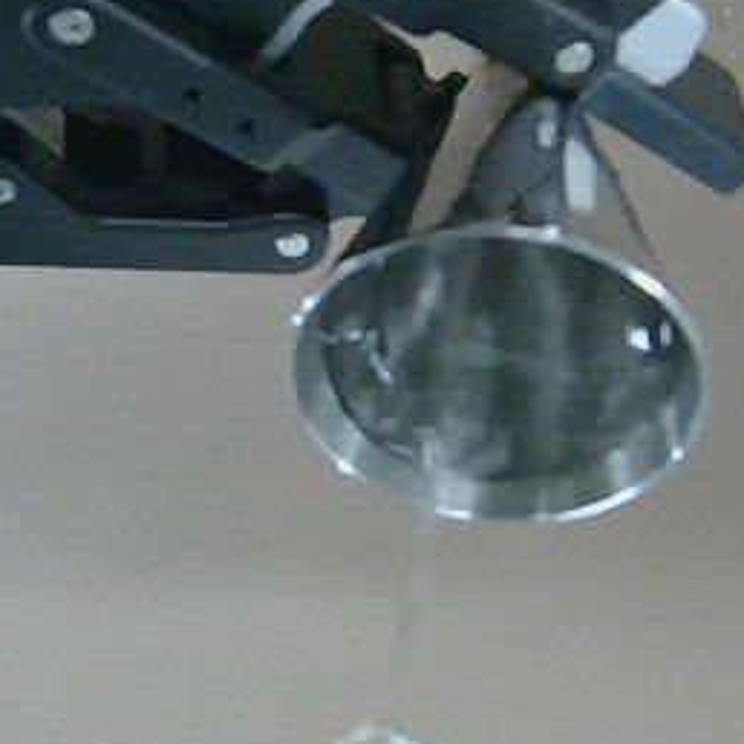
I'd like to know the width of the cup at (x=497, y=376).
The cup at (x=497, y=376): about 4.4 centimeters.
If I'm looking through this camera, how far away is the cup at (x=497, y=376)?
16.3 centimeters or so.
